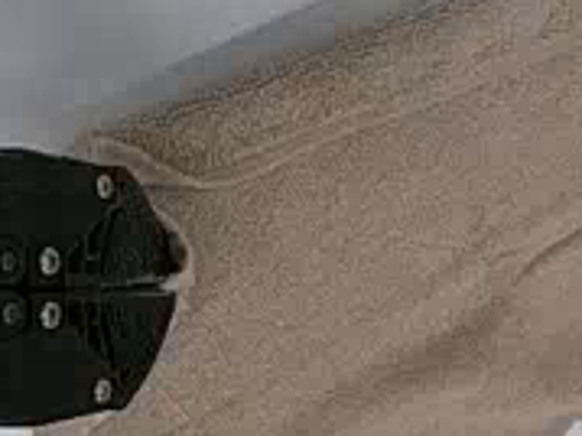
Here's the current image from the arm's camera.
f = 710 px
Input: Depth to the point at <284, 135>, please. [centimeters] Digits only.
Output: 25.2
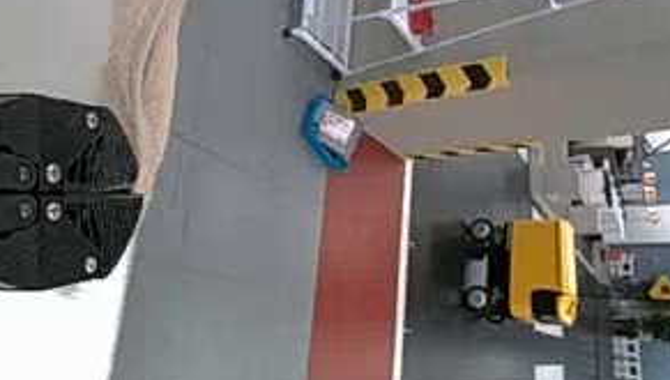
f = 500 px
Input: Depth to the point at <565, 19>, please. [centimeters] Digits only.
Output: 193.8
